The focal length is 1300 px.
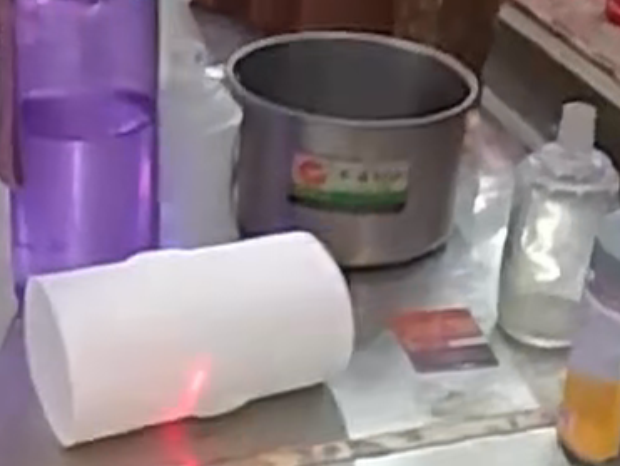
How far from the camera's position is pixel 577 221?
0.64 metres

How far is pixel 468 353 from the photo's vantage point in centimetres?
65.3

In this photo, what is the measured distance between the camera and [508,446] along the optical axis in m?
0.59

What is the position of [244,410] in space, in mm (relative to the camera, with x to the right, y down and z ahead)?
(-29, 80, 602)

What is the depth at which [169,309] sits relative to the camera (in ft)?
1.90

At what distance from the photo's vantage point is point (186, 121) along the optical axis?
0.69 meters

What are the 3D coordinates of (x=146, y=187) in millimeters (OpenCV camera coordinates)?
(-81, -23, 661)

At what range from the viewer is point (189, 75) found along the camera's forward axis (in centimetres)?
67.3

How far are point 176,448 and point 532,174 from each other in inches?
8.42

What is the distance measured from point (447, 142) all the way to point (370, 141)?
44mm

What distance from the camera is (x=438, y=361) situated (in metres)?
0.66

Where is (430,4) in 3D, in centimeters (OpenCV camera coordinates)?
(8.3, -15.8, 89.0)

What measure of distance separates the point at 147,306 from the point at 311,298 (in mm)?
71

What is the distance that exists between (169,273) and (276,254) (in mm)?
49

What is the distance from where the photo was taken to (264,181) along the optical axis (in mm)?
722

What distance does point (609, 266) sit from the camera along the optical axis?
542mm
